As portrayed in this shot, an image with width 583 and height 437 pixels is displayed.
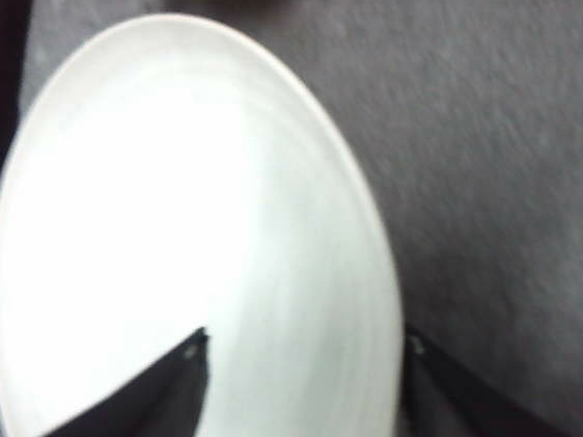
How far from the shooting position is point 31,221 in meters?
0.225

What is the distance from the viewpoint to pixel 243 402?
0.544 ft

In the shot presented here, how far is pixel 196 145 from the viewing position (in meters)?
0.184

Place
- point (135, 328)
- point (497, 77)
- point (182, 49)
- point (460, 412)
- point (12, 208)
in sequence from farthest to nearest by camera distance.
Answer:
point (12, 208), point (135, 328), point (182, 49), point (497, 77), point (460, 412)

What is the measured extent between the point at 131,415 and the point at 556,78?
12.2cm

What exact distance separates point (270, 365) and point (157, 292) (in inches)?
2.54

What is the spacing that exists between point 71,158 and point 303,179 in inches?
4.63

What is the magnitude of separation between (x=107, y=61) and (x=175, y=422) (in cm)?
14.2

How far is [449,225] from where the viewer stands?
5.15 inches

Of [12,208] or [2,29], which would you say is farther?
[2,29]

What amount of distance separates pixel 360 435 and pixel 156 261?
10.9cm

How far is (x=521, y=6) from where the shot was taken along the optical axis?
0.122 meters

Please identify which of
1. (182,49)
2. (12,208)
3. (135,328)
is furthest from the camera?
(12,208)

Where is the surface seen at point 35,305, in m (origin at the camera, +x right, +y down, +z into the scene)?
(-0.122, 0.042, 0.228)

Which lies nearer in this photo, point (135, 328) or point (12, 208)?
point (135, 328)

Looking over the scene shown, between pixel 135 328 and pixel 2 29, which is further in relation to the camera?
pixel 2 29

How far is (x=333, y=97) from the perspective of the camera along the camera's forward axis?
153 millimetres

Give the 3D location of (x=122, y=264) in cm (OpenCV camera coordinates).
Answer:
(-7.5, 2.0, 21.1)

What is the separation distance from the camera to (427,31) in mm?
136

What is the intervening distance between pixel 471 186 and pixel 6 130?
9.66 inches

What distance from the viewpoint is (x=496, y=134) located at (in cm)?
12.5

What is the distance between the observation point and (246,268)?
0.169 m

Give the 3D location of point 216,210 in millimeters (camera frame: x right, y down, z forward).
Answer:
(-28, -3, 179)
